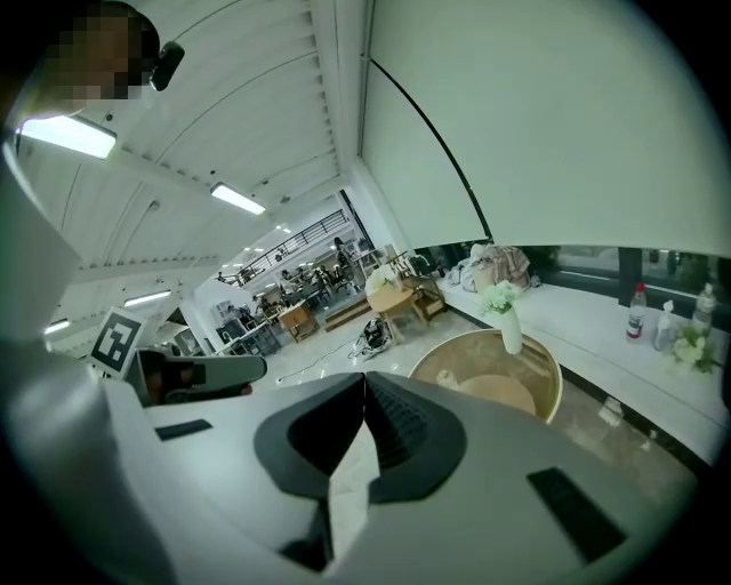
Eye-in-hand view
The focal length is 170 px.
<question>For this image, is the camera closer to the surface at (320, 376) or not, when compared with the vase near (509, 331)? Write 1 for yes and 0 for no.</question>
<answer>0</answer>
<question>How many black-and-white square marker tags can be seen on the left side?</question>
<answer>Just one</answer>
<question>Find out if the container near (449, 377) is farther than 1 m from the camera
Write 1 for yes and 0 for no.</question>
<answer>0</answer>
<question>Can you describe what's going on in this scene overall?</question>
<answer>A gripper with dark fingertips points into a large, bright indoor space with a white ceiling and long lights. A round table and a long white ledge with bottles and flowers are on the right, beside big pale blinds. Farther back there are more tables, cluttered work areas and a railing on an upper level.</answer>
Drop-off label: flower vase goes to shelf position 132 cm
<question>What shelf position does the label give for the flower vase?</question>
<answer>132 cm</answer>
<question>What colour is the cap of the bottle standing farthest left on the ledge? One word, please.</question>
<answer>Red</answer>
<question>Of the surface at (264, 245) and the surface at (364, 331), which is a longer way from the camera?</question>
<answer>The surface at (264, 245)</answer>
